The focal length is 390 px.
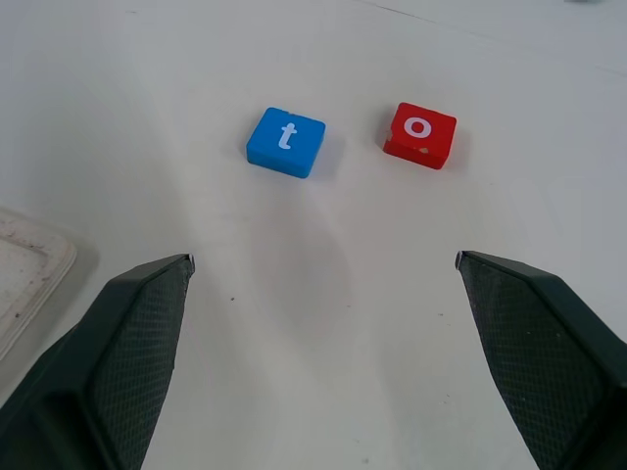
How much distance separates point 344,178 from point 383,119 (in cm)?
4.4

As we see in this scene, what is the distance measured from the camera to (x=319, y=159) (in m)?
0.19

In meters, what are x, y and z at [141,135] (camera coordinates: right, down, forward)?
(-0.086, -0.051, 0.197)

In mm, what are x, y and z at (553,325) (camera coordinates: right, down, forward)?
(42, 16, 66)

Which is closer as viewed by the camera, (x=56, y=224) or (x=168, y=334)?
(x=168, y=334)

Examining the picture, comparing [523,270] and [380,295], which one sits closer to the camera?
[523,270]

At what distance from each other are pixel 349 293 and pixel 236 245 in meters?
0.05

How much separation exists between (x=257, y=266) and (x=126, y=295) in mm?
91

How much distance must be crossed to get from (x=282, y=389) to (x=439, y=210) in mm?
102

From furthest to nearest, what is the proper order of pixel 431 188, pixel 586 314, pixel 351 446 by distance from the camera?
pixel 431 188 > pixel 351 446 > pixel 586 314

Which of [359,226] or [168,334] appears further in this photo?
[359,226]

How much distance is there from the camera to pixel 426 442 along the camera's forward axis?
122mm

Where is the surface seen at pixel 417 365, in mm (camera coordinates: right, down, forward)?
(39, 46, 135)

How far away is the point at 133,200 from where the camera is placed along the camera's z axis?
176 mm

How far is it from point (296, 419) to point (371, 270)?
6.4 centimetres

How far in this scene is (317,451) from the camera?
0.412 ft

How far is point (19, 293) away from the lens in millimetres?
150

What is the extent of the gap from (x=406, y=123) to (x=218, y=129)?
3.75 inches

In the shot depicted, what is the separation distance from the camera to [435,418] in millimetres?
125

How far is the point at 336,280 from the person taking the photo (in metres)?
0.16

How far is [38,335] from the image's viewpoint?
0.14m

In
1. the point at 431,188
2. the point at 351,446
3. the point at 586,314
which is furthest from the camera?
the point at 431,188

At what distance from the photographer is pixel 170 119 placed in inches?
8.00
